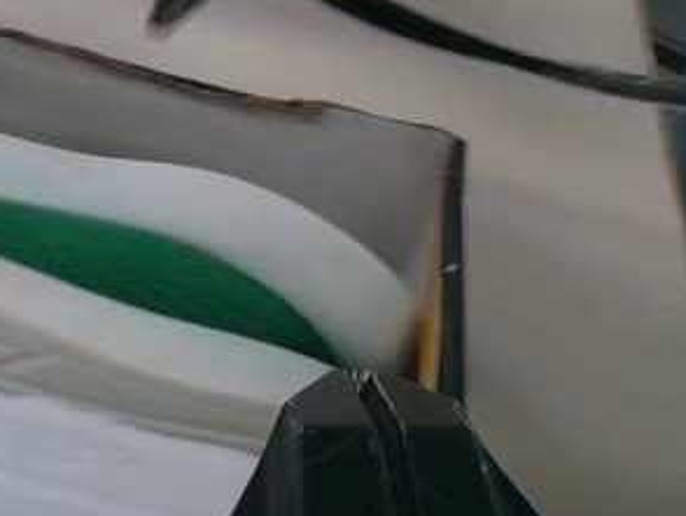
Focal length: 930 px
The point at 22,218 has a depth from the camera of 22 centimeters.
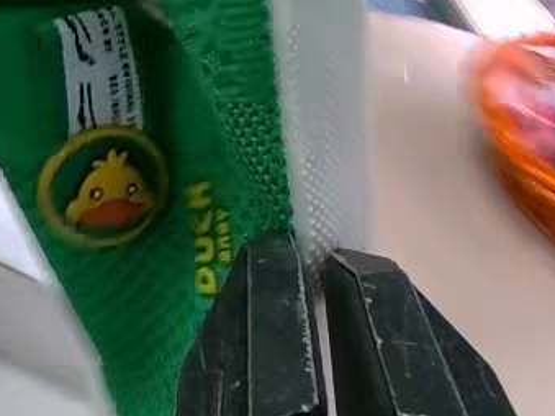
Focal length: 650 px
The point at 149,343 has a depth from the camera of 13 centimeters.
